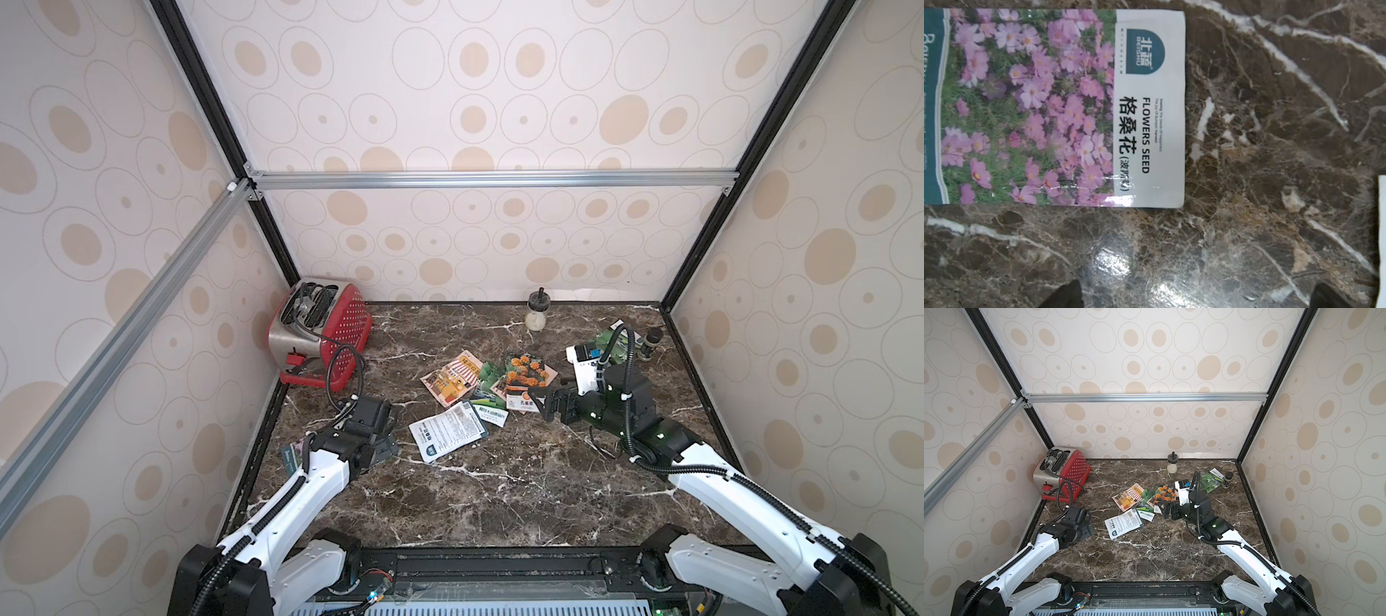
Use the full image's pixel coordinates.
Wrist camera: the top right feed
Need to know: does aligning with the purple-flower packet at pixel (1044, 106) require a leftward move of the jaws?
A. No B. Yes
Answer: B
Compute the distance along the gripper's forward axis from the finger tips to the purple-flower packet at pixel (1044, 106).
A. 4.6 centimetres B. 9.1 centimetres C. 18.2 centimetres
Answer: B
